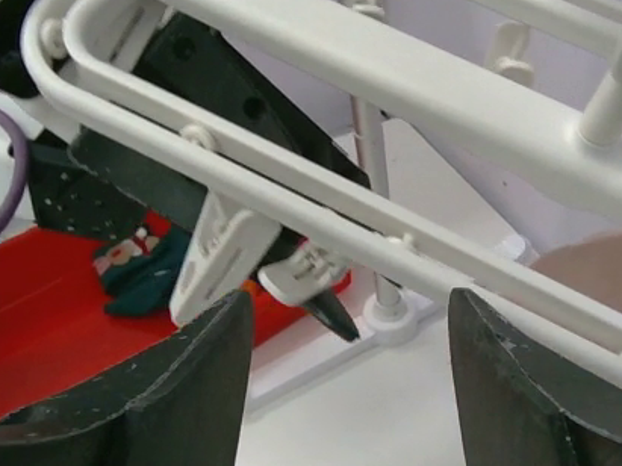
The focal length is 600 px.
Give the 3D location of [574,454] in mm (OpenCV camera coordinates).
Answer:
(29, 24, 62)

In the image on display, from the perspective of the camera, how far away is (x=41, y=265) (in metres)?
0.745

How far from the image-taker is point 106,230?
1.181 ft

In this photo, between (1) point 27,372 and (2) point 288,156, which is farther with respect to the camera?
(1) point 27,372

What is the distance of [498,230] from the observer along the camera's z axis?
28.32 inches

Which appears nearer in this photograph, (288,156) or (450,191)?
(288,156)

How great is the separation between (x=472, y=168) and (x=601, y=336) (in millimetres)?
648

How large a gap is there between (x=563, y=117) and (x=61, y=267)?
0.698 m

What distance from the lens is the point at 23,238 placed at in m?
0.722

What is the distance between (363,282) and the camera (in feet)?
2.251

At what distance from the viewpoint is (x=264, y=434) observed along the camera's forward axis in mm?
570

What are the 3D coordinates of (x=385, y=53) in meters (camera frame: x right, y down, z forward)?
(0.025, -0.060, 0.195)

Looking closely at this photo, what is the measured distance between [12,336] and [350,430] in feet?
1.364

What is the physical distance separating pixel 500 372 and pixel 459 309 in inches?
1.48

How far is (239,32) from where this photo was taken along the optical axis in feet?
0.666

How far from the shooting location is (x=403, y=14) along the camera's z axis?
2.711 ft

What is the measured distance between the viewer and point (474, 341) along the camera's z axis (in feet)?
0.371

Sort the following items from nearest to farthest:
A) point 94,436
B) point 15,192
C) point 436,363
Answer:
1. point 94,436
2. point 15,192
3. point 436,363

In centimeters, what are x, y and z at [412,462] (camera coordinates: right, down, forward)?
(9.1, 20.5, 52.6)

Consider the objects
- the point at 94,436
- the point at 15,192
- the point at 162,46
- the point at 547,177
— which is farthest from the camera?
the point at 15,192

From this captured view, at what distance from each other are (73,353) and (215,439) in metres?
0.627

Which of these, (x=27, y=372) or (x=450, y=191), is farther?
(x=450, y=191)

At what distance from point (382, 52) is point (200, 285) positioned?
0.338 ft
